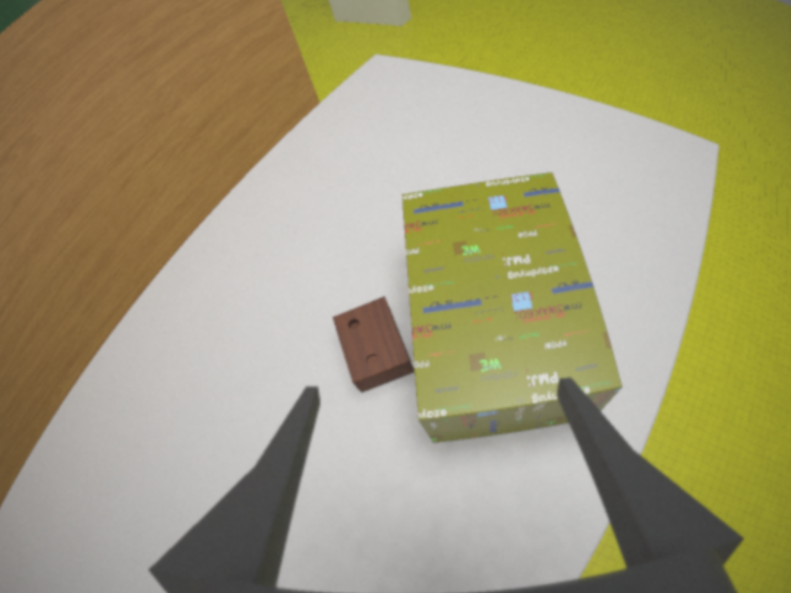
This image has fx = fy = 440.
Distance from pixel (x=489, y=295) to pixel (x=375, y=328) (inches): 4.4 in
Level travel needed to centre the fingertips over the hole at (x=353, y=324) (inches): 5.8 in
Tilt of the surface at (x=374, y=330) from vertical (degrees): 90°
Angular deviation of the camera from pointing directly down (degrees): 32°
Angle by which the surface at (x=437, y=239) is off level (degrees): 0°
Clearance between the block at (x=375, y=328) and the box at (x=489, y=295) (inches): 0.4 in
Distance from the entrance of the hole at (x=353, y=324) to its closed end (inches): 0.3 in
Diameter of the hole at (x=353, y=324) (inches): 0.4 in
